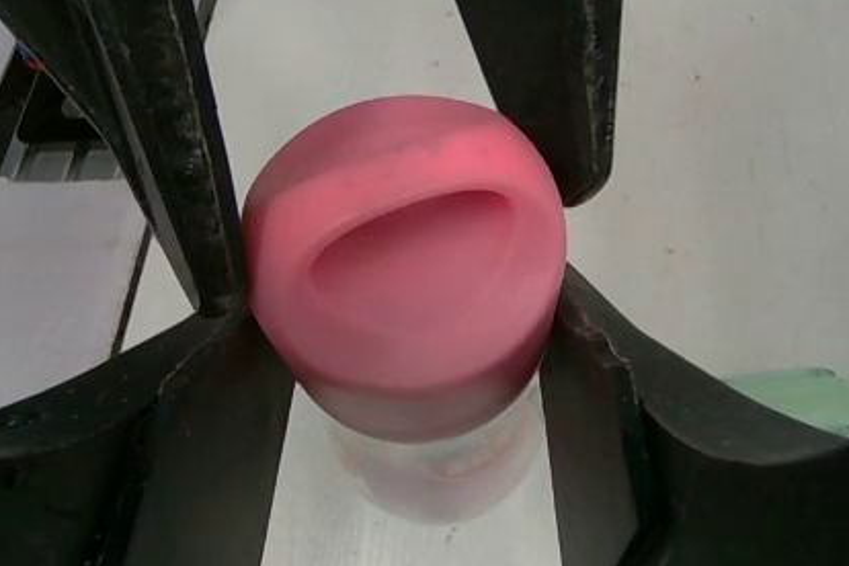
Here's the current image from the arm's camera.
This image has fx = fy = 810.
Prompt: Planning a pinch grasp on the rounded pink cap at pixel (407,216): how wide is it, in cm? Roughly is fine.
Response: Roughly 4 cm.

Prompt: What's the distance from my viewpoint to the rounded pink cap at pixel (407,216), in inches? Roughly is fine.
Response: Maybe 4 in.

